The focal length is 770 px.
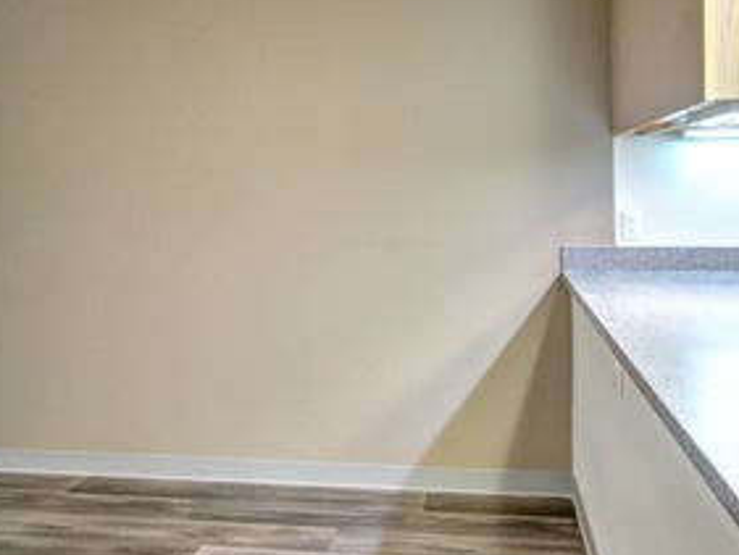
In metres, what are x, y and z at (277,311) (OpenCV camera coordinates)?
(-0.42, 0.14, 3.55)

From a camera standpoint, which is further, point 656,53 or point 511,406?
point 511,406

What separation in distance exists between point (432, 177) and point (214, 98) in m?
1.07

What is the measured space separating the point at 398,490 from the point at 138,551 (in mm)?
1127

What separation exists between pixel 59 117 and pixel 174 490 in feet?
5.92

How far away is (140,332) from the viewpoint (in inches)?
144

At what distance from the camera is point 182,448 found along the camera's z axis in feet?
12.1

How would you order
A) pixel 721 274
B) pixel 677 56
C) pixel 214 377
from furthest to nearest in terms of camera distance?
1. pixel 214 377
2. pixel 721 274
3. pixel 677 56

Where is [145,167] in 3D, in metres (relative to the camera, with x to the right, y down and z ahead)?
(-1.04, -0.53, 3.56)

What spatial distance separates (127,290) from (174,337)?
318mm

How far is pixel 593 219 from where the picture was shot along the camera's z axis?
332cm

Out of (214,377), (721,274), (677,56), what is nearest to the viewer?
(677,56)

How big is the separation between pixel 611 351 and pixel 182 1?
251 cm

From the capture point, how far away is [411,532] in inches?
123

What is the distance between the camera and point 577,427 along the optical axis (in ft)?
10.5

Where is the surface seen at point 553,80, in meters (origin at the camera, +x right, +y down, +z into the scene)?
(0.81, -0.87, 3.28)

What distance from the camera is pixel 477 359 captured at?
3467mm

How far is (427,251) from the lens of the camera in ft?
11.3

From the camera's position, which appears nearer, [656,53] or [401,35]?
[656,53]

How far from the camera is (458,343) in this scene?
347 cm

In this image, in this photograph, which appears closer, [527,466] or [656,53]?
[656,53]

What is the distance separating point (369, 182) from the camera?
11.3 feet

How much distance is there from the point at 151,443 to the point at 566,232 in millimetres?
2138
